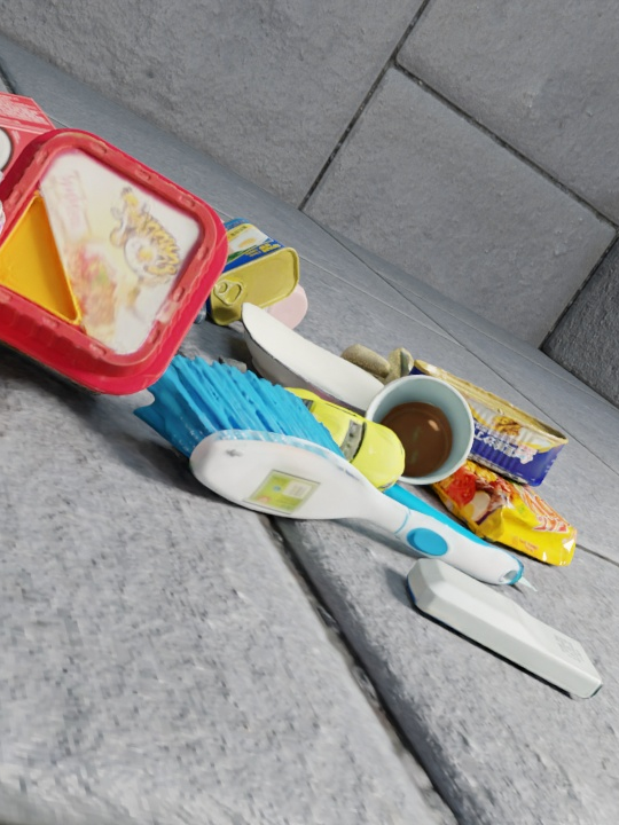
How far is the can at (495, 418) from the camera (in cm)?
90.0
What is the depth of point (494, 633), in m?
0.62
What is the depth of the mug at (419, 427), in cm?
80.3
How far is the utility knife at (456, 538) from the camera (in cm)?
75.6
